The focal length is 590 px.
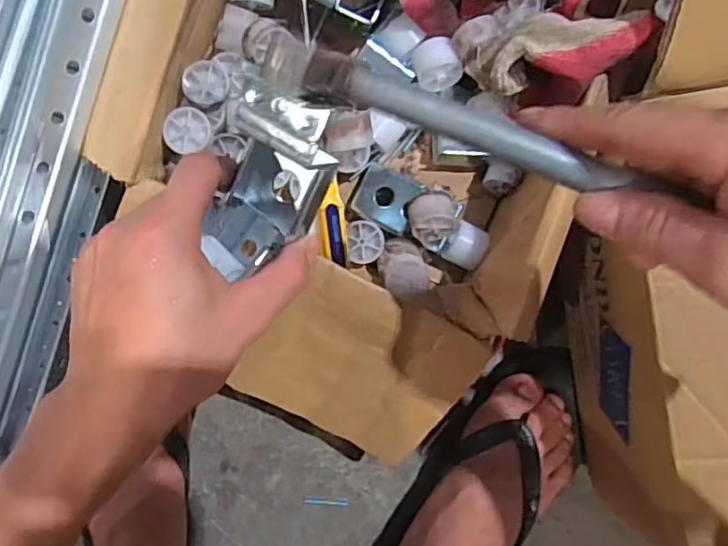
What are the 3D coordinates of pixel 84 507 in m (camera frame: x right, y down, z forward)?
(-0.111, 0.092, 0.234)

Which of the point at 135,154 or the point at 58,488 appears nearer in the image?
the point at 58,488

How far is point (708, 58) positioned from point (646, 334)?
0.563 feet

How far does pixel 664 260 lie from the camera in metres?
0.220

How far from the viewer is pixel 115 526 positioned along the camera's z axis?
454 mm

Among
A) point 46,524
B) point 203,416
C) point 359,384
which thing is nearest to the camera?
point 46,524

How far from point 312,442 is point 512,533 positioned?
0.174 m

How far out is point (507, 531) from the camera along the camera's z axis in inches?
19.63

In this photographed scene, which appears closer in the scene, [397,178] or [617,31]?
[617,31]

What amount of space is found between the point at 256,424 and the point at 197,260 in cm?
30.1

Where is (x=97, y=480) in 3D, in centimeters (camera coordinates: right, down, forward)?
(-10.7, 8.2, 23.5)

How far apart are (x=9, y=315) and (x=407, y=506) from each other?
365 mm

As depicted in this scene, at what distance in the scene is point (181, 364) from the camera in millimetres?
245

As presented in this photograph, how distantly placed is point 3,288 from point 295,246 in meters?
0.246

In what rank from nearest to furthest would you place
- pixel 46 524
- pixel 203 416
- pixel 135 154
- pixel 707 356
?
pixel 46 524, pixel 135 154, pixel 707 356, pixel 203 416

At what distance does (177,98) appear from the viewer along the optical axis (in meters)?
0.424

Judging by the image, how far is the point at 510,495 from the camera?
50.3cm

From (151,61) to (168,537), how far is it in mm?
346

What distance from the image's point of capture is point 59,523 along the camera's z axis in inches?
9.03

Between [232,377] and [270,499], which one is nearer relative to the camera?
[232,377]

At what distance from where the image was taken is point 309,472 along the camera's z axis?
534mm

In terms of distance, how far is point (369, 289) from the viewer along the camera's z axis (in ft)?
1.305

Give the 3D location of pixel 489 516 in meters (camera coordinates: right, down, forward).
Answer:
(0.094, 0.186, 0.487)
